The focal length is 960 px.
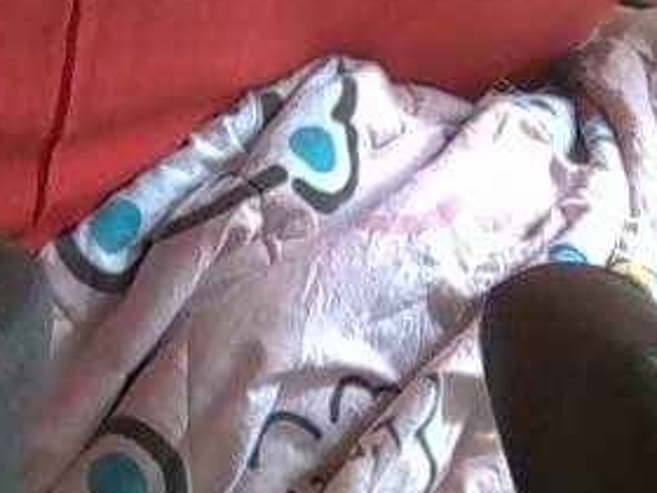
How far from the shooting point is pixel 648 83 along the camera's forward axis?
787mm

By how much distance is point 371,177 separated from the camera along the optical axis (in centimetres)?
47.8

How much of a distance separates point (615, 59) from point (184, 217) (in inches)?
18.77

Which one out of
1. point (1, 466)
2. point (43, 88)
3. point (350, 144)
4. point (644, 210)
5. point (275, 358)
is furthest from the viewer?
point (644, 210)

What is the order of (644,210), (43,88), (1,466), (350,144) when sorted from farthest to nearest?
(644,210), (350,144), (43,88), (1,466)

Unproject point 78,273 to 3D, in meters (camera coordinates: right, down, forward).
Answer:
(-0.112, 0.012, 0.412)

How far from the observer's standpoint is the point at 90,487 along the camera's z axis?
407 mm

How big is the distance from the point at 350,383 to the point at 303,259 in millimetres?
59

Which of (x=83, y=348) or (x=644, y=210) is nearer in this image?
(x=83, y=348)

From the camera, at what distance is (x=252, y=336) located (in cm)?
41.2

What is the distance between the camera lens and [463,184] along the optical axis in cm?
50.3

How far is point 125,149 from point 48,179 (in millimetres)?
50

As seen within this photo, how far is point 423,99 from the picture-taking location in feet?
1.94

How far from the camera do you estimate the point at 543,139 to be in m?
0.59

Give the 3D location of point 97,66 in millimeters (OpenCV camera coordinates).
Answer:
(-72, -56, 289)

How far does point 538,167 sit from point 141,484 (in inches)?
11.43

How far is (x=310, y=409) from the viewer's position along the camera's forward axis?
42.0 centimetres

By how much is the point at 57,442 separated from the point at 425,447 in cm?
16.3

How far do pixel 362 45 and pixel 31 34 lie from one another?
11.83 inches

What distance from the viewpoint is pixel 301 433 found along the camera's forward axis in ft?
1.37

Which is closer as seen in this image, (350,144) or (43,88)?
(43,88)

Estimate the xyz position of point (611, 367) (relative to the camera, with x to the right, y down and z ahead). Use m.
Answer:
(0.023, 0.010, 0.081)
